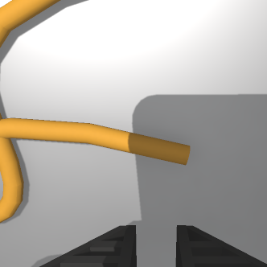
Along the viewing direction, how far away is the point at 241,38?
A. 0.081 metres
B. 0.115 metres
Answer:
A. 0.081 metres
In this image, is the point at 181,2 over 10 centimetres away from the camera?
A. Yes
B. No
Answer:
B. No
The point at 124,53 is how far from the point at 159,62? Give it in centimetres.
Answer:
0.8 centimetres
